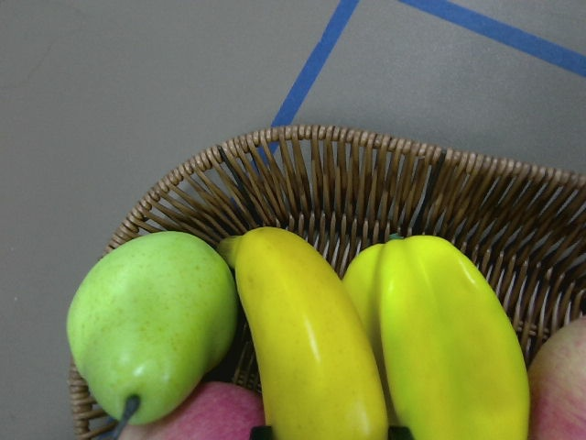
Before the grasp: does the green fruit @ (x=151, y=318) fit within a 6 in grip aperture? True or false?
true
